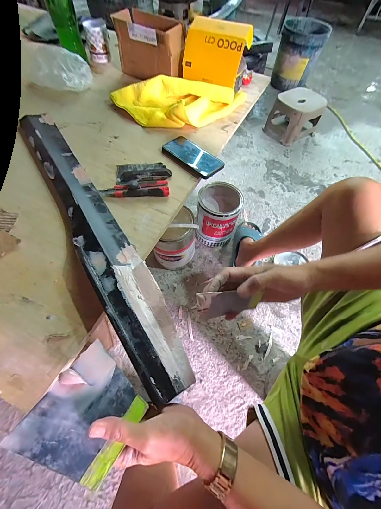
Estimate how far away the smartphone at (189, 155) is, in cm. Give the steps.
Edge pixels: (167, 142), (216, 173)
Actual size across the line of sight ≈ 15.2 cm
Size in pixels = sqrt((216 - 167)^2 + (173 - 142)^2) = 58 px
Focal length ≈ 220 px
Depth = focal length * actual size / size in pixels = 220 * 15.2 / 58 = 57.7 cm
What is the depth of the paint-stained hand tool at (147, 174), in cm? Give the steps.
Edge pixels: (115, 175), (170, 169)
Actual size across the line of sight ≈ 13.5 cm
Size in pixels = sqrt((170 - 115)^2 + (175 - 169)^2) = 55 px
Depth = focal length * actual size / size in pixels = 220 * 13.5 / 55 = 54.0 cm
